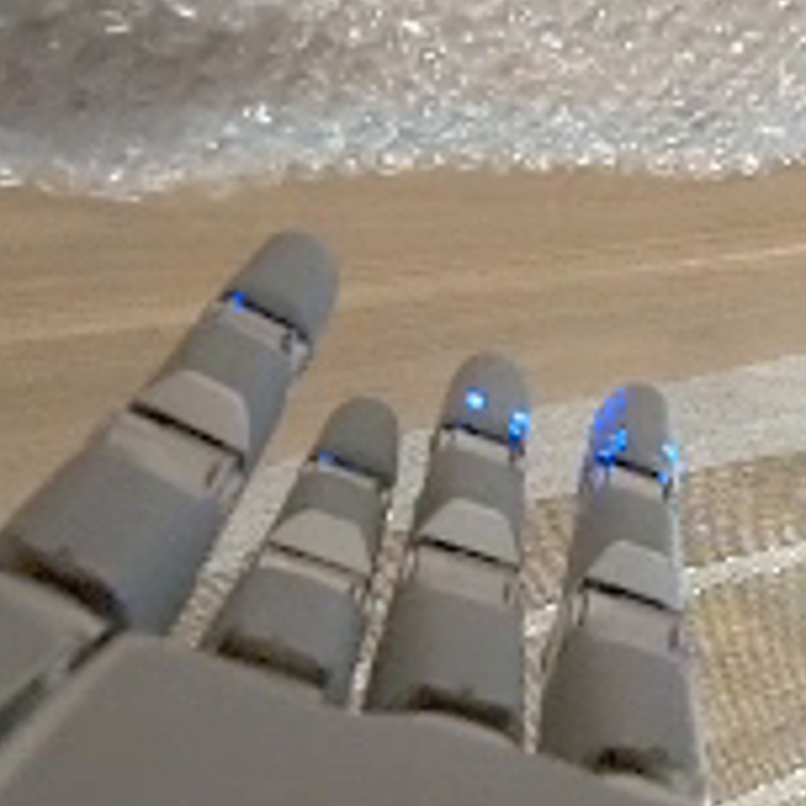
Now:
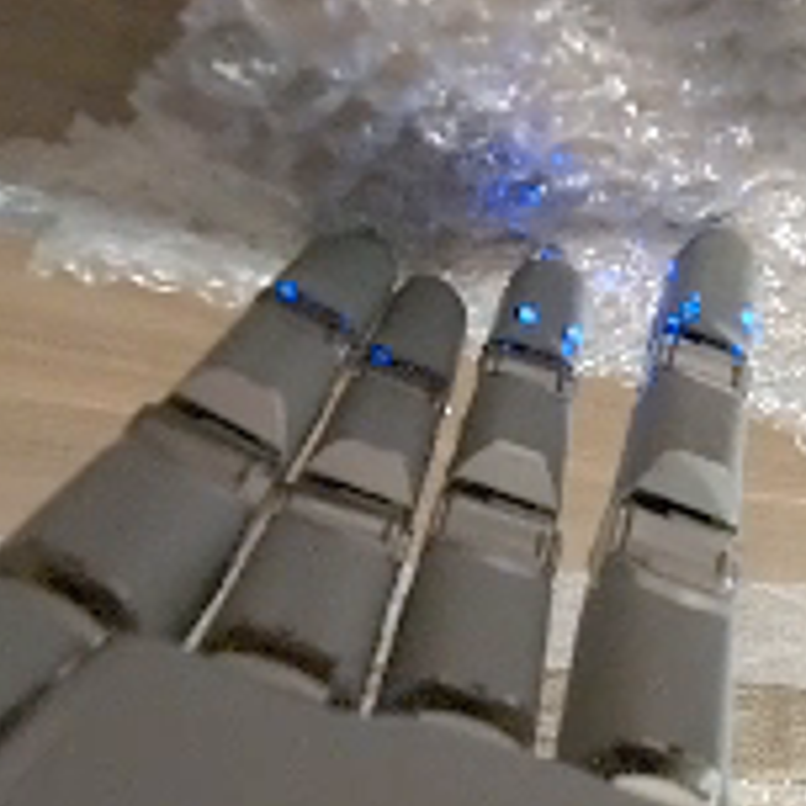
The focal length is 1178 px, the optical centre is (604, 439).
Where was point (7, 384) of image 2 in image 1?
out of view
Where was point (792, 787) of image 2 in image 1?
out of view
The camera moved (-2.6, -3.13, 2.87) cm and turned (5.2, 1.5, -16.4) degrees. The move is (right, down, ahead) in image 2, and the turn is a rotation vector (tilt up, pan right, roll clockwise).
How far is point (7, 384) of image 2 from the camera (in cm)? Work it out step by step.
Same point in image 1: out of view, so can't triangulate
Estimated depth ≈ 24.8 cm
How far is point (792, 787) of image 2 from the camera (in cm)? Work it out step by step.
Same point in image 1: out of view, so can't triangulate
Estimated depth ≈ 64.5 cm
